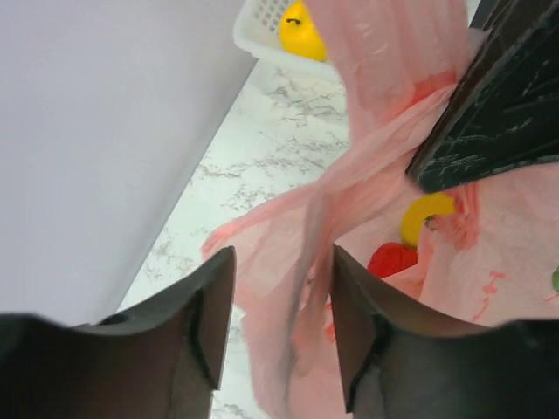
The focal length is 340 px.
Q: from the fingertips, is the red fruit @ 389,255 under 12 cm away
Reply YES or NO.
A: NO.
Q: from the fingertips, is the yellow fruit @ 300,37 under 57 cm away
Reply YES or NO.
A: YES.
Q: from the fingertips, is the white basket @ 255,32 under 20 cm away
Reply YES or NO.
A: NO.
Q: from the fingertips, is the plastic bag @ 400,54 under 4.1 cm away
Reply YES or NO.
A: NO.
